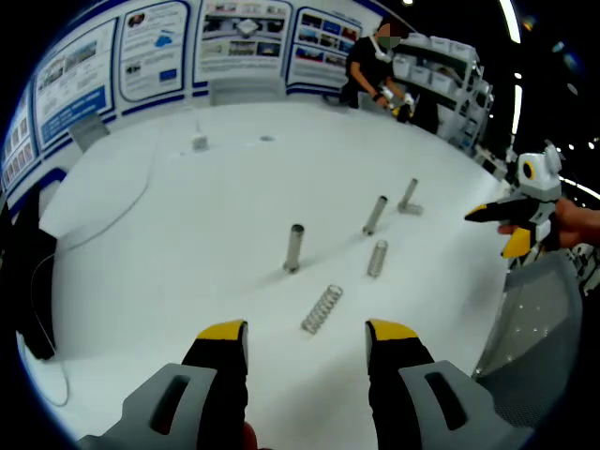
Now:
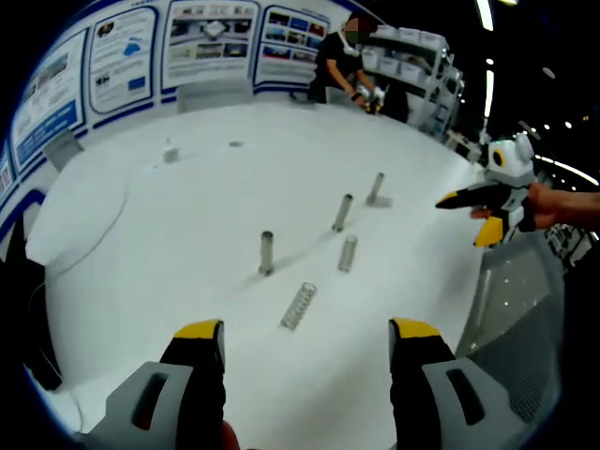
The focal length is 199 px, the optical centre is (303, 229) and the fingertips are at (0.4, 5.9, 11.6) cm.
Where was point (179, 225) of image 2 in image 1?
[202, 213]
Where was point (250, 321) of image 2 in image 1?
[271, 319]
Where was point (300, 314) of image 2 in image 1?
[323, 318]
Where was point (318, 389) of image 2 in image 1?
[337, 393]
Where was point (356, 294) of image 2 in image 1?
[382, 302]
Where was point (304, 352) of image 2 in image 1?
[323, 358]
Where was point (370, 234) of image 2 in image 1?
[400, 241]
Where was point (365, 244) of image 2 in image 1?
[394, 250]
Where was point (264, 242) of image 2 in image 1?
[294, 236]
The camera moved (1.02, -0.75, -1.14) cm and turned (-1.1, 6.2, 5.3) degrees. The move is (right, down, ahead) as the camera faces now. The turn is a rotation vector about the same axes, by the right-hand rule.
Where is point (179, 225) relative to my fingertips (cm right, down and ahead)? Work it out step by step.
In image 1: (202, 213)
Lens distortion: too large to triangulate
Depth by eye ≈ 24.2 cm
Right of the camera ≈ -17.4 cm
Down from the camera ≈ -0.6 cm
Offset = (right, down, depth) - fingertips = (-17.4, -0.6, 24.2) - (0.4, 5.9, 11.6) = (-17.8, -6.5, 12.6) cm
Between the fingers? no
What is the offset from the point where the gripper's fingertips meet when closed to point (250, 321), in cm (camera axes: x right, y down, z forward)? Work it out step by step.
In image 1: (271, 319)
Lens distortion: small
Without the rotation = (271, 319) rotated by (1.1, -6.2, -5.3) degrees = (257, 320)
Parallax in x = 257 - 250 = 7 px, too small to triangulate
Depth by eye ≈ 17.4 cm
Right of the camera ≈ -5.1 cm
Down from the camera ≈ 8.9 cm
Offset = (right, down, depth) - fingertips = (-5.1, 8.9, 17.4) - (0.4, 5.9, 11.6) = (-5.5, 3.0, 5.8) cm
Between the fingers? no
